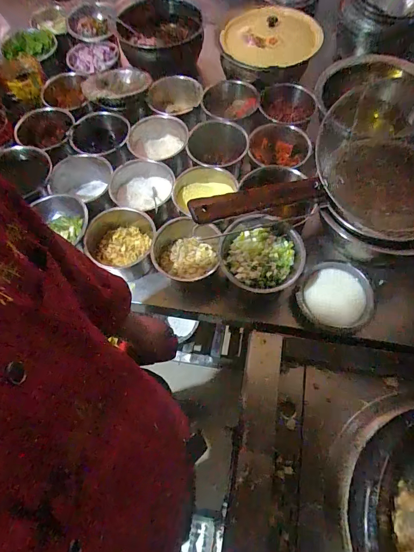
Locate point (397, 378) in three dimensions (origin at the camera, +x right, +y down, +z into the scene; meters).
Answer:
(0.388, 0.208, 0.728)

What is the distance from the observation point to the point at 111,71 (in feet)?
3.38

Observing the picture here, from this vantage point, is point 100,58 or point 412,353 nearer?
point 412,353

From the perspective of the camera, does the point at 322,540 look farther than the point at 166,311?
No

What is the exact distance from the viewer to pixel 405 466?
2.113ft

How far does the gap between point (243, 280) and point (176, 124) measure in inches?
19.02

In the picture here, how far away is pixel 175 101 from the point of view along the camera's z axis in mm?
1020

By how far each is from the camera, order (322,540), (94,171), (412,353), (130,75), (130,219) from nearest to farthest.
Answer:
(322,540)
(412,353)
(130,219)
(94,171)
(130,75)

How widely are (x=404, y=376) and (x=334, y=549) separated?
339mm

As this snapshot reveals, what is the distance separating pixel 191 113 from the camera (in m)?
0.98

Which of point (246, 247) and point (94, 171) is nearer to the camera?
point (246, 247)

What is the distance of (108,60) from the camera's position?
1.09 meters

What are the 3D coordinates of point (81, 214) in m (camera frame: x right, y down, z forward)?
(-0.287, -0.141, 0.817)

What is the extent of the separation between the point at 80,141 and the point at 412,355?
36.91 inches

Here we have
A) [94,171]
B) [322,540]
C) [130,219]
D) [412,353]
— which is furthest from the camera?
[94,171]

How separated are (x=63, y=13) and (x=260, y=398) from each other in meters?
1.31

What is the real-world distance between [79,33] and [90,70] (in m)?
0.20

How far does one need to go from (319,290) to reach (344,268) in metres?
0.07

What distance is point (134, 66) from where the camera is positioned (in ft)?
3.46

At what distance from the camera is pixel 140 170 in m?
0.89

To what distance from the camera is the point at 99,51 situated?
109.3 cm

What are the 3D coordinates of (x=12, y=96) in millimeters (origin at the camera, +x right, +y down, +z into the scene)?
(-541, -501, 996)

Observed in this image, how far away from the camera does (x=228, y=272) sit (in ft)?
2.34
